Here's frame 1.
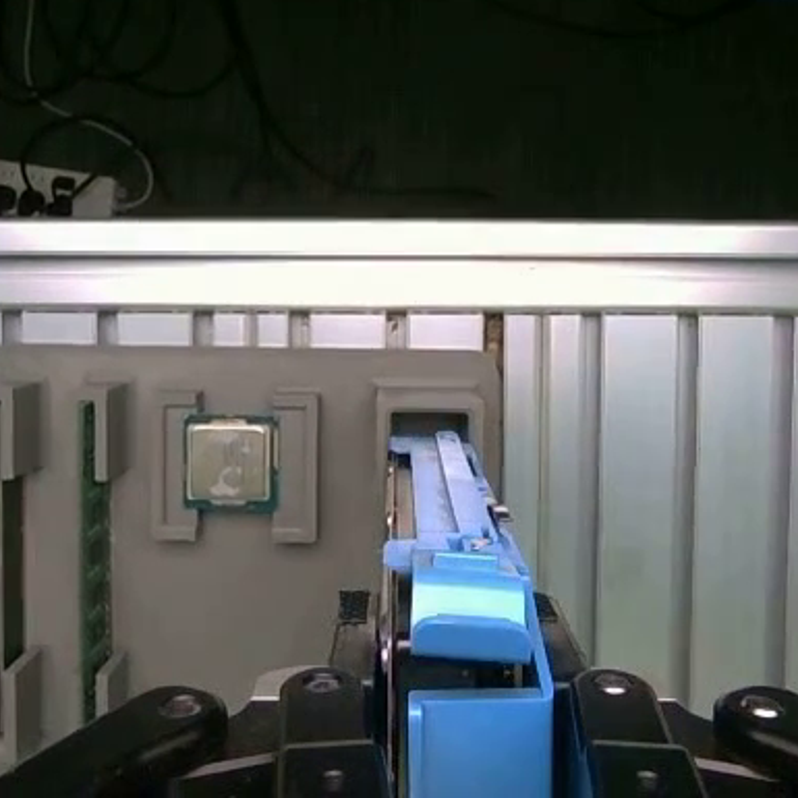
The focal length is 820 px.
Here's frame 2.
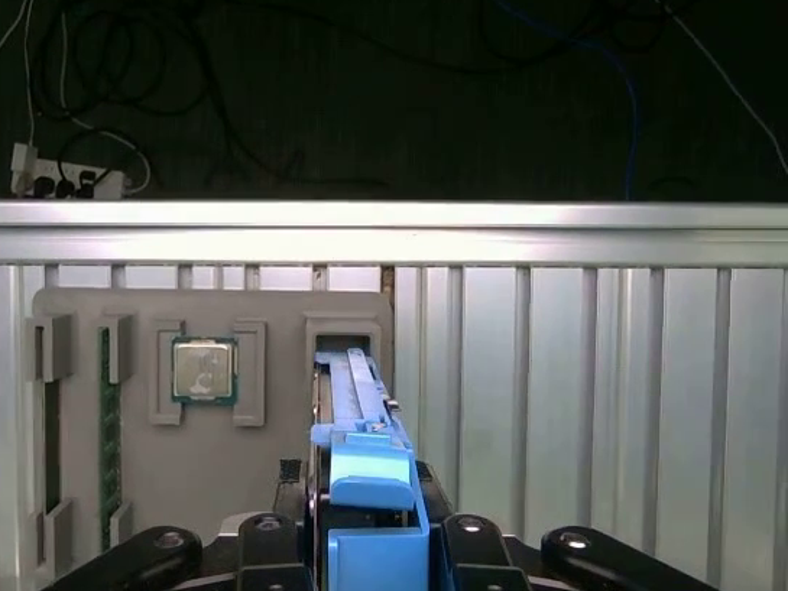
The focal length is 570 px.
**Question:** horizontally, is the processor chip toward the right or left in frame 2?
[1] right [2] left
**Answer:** [2] left

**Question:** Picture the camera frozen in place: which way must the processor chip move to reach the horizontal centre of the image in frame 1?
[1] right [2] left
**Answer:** [1] right

